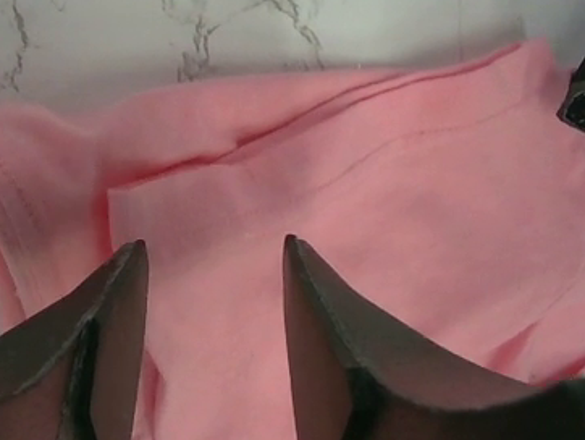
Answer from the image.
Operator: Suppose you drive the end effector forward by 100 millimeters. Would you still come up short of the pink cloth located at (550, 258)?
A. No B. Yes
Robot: A. No
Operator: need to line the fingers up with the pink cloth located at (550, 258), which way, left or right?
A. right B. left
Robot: A. right
